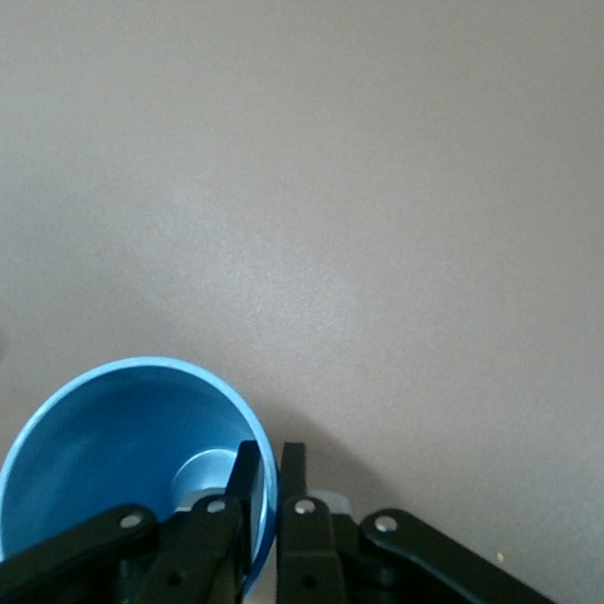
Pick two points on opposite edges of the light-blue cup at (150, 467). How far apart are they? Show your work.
Real span ≈ 7.8 cm
Edges: (9, 452), (276, 481)
Apparent span = √((276 - 9)² + (481 - 452)²) = 269 px
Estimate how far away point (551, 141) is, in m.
0.24
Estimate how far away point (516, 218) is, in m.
0.23
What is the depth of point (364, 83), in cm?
25.8
